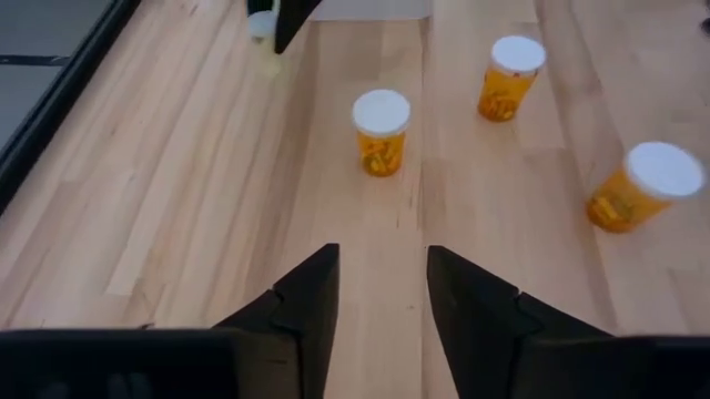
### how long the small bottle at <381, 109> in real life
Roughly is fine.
Roughly 7 cm

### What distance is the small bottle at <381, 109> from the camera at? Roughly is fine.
Roughly 28 cm

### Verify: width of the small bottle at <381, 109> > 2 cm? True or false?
True

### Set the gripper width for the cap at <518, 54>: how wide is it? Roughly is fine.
Roughly 4 cm

